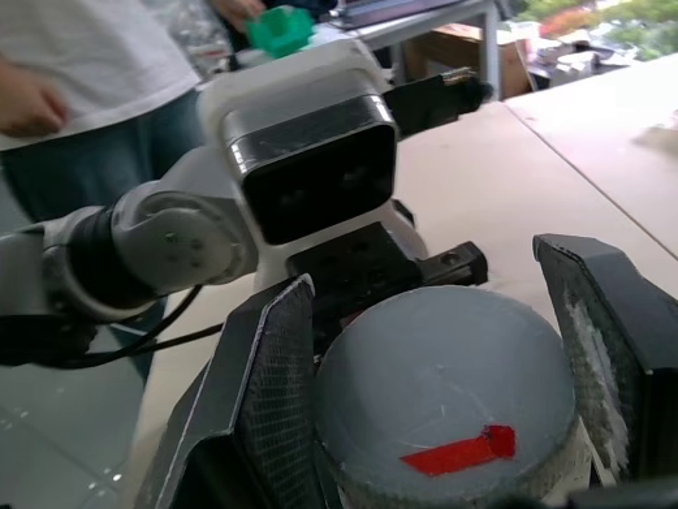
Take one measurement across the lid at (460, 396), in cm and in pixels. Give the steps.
Physical size ≈ 4.6 cm
Edge pixels: (316, 423), (570, 376)
Apparent size = √((570 − 316)² + (423 − 376)²) = 258 px
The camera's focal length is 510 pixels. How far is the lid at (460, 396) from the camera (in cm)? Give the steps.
Depth = focal length × physical size / apparent size = 510 × 4.6 / 258 = 9.1 cm
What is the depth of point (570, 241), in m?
0.091
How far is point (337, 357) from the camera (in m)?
0.105
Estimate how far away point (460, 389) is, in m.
0.094
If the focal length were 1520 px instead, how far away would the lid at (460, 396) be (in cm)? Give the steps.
Depth = focal length × physical size / apparent size = 1520 × 4.6 / 258 = 27.1 cm
